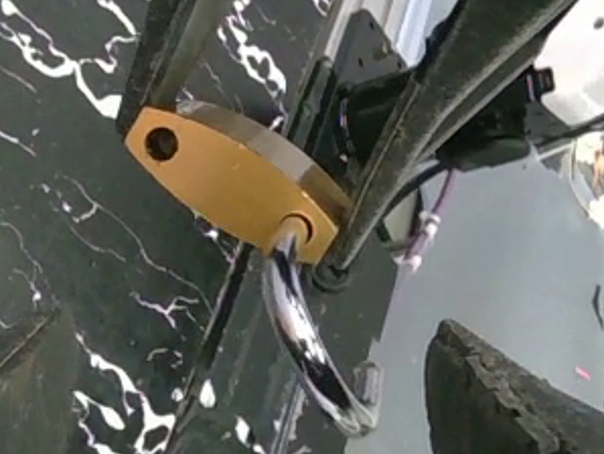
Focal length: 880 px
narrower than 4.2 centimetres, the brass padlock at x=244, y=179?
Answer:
Yes.
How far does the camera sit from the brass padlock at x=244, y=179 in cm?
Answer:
17.9 centimetres.
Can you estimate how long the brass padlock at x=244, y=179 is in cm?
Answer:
4.7 centimetres.
